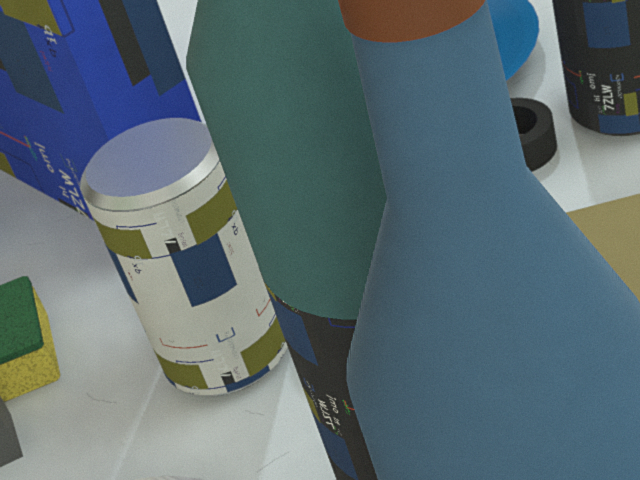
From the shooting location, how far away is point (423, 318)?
11.04 inches

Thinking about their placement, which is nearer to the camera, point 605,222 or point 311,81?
point 311,81

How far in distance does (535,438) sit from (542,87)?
0.483m

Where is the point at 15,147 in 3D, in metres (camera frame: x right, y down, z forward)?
(-0.187, -0.057, 0.773)

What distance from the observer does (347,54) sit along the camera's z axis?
331 millimetres

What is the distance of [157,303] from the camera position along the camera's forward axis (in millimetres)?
564

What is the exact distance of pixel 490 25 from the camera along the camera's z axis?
0.255 meters

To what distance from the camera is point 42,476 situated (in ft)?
1.934

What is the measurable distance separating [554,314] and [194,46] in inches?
5.50

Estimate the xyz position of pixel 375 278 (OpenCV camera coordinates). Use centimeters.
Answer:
(1.3, 0.9, 29.3)

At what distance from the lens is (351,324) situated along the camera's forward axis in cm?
38.4

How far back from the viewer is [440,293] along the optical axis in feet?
0.907

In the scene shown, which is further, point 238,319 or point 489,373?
point 238,319

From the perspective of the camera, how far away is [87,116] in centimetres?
65.7

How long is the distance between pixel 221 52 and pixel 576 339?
0.129 m

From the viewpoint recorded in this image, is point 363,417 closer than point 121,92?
Yes

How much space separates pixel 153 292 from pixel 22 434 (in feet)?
0.381
